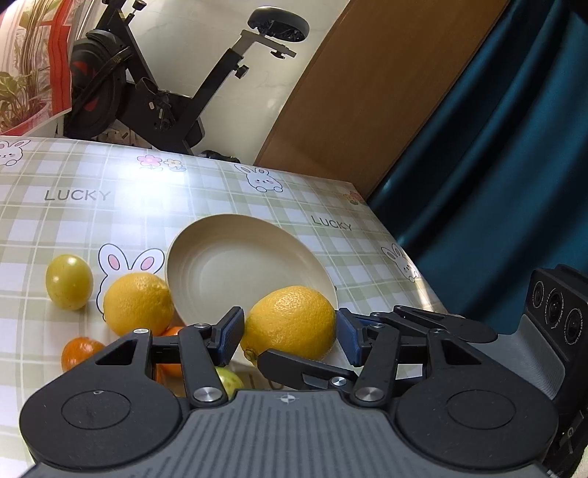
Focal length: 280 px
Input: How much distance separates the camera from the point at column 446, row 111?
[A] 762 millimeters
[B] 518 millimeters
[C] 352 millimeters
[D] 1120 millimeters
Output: B
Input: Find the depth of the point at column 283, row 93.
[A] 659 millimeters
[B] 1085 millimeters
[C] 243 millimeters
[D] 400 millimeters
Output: B
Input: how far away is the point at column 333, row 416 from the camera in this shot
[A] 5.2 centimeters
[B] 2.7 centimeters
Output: A
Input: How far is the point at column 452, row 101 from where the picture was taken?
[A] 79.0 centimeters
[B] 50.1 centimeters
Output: B
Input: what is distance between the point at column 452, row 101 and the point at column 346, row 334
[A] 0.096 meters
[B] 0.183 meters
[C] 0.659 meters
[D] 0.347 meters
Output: C
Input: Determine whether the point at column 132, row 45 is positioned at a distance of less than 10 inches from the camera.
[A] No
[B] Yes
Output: A
